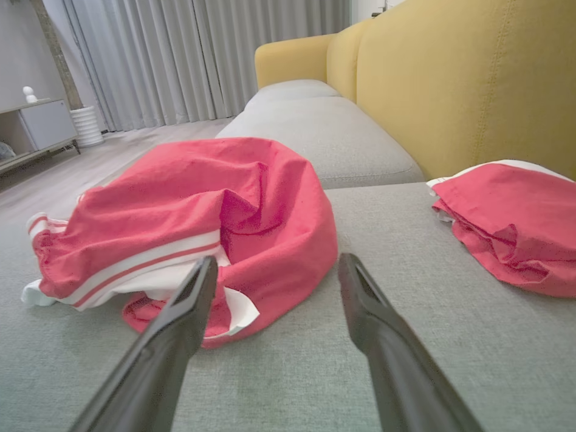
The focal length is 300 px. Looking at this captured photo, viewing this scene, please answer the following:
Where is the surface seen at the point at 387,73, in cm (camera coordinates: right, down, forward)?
(31.4, -44.9, 99.0)

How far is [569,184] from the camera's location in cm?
29.0

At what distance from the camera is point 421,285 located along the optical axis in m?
0.233

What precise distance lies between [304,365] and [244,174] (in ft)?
0.570

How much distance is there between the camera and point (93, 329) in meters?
0.216

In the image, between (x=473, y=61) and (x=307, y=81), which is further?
(x=307, y=81)

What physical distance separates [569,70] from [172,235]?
622 millimetres

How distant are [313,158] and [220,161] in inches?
15.04

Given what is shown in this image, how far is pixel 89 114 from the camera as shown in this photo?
2.919 metres

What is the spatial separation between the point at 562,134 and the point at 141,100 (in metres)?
3.946

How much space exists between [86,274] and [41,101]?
302.1cm

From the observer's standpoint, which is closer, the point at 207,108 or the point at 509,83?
the point at 509,83

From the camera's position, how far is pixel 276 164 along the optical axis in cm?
28.5

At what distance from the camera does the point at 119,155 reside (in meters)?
2.505

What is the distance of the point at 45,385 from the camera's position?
7.00 inches

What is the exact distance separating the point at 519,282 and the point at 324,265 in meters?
0.141

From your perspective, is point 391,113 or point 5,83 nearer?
point 391,113

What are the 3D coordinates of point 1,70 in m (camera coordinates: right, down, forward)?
(-2.355, -1.211, 2.348)

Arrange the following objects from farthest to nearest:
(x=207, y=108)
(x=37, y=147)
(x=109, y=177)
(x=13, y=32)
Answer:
(x=207, y=108)
(x=13, y=32)
(x=37, y=147)
(x=109, y=177)

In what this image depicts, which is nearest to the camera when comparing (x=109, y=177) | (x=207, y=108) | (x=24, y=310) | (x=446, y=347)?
(x=446, y=347)

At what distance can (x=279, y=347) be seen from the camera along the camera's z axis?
19.2 centimetres

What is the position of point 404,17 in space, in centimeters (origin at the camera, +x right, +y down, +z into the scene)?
(31.8, -54.0, 86.1)

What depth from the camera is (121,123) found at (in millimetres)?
3655
